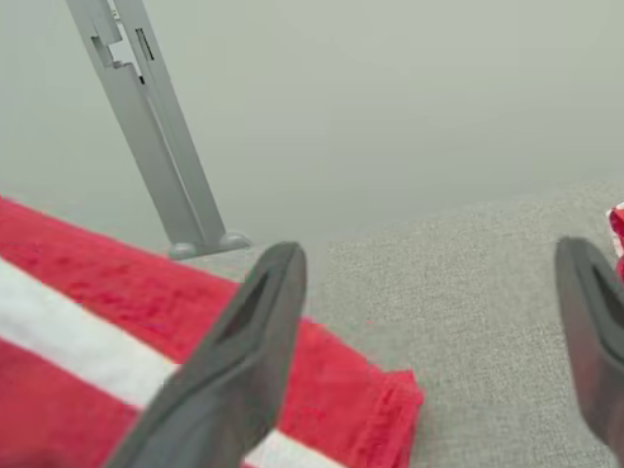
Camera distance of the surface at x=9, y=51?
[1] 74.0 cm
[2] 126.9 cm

1

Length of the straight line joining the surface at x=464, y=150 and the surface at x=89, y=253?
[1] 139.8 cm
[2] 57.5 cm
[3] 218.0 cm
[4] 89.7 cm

2

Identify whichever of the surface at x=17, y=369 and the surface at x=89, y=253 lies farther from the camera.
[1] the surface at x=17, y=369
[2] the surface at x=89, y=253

2

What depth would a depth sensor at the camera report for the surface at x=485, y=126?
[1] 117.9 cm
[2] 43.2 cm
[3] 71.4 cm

3

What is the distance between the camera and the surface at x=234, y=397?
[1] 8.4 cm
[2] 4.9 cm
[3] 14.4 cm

1

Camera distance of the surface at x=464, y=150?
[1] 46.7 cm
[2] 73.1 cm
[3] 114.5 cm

2

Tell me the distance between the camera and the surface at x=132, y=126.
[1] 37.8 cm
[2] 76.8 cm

2

